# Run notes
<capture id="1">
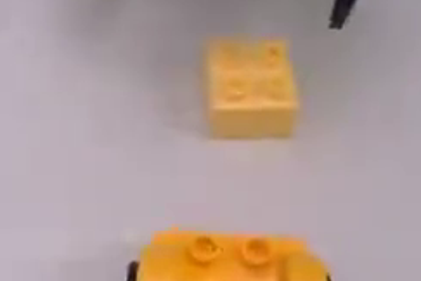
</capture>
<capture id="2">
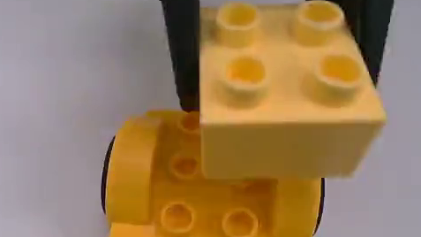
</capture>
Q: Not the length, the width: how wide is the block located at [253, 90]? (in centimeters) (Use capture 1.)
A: Something like 3.6 centimetres.
